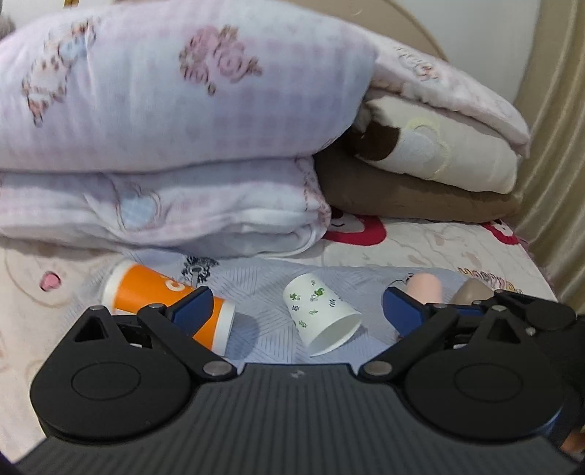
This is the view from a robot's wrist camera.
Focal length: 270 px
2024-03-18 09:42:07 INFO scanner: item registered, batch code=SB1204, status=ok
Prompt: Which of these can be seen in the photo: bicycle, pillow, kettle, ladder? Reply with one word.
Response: Pillow

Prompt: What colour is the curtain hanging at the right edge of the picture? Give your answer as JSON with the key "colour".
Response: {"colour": "beige"}

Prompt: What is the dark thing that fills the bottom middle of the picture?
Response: It is a black gripper, with a rounded jaw on each side.

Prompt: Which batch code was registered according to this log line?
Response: SB1204

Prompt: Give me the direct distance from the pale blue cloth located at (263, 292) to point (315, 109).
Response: around 9.0 in

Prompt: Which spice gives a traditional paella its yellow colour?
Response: Saffron

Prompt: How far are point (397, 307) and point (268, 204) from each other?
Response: around 9.6 in

